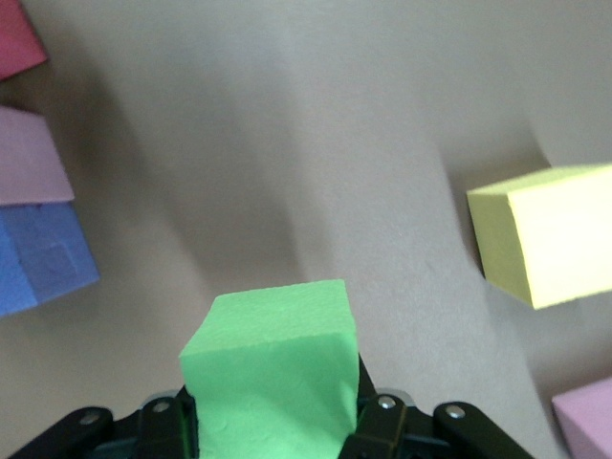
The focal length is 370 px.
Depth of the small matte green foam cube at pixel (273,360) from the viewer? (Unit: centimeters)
11.9 centimeters.
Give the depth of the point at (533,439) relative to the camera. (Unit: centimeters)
Roughly 26.7 centimeters.
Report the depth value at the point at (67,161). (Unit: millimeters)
Somewhere near 254 millimeters.
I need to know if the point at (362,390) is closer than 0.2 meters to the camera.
Yes
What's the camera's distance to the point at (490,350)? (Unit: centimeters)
Estimated at 25.9 centimeters.
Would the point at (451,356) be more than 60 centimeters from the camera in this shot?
No
